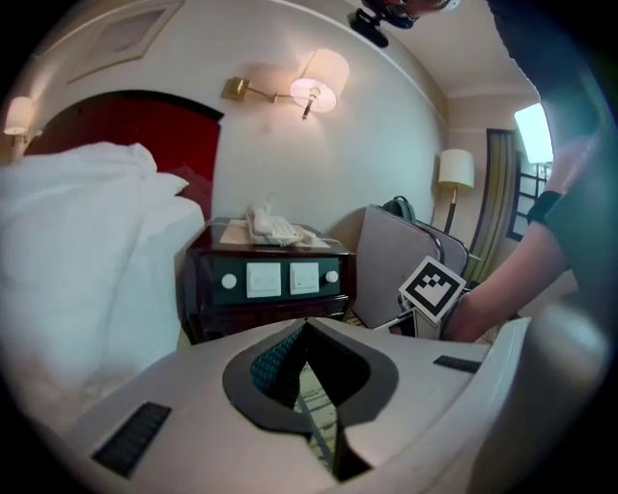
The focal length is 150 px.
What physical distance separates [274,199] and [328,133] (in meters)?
0.518

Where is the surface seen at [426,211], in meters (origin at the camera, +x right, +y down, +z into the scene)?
(1.446, -0.381, 1.452)

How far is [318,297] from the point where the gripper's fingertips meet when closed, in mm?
334

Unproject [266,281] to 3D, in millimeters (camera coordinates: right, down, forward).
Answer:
(-101, 96, 357)

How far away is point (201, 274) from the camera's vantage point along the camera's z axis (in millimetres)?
299

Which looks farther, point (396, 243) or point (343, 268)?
point (396, 243)

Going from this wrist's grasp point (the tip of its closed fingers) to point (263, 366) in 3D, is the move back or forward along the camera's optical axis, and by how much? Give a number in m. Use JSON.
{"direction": "back", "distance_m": 0.052}

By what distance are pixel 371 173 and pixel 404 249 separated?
64.2cm

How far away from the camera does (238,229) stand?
1.694ft

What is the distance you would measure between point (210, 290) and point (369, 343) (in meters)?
0.359

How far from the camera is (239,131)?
0.584 m

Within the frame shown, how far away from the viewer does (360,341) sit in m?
0.065

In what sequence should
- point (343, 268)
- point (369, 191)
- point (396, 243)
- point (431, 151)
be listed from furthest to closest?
point (431, 151) > point (369, 191) > point (396, 243) > point (343, 268)

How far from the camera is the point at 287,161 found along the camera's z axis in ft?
2.380

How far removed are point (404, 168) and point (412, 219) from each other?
560 mm

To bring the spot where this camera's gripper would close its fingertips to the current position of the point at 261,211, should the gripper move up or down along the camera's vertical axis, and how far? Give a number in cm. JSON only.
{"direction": "up", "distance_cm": 16.0}

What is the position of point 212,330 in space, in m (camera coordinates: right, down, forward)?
(-0.240, 0.226, 0.309)

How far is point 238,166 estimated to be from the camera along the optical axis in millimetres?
641

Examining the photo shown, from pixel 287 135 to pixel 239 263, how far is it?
0.713 m

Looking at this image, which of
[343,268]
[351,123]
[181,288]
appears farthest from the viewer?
[351,123]

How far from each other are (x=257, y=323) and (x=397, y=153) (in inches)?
58.15

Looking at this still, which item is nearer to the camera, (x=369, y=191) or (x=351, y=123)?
(x=351, y=123)

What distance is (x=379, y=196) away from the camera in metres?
1.060

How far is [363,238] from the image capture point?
890 millimetres

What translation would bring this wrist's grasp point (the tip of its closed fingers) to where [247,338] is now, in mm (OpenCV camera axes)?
(-41, 1, -38)

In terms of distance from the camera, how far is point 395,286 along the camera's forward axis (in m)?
0.641

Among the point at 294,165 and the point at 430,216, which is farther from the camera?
the point at 430,216
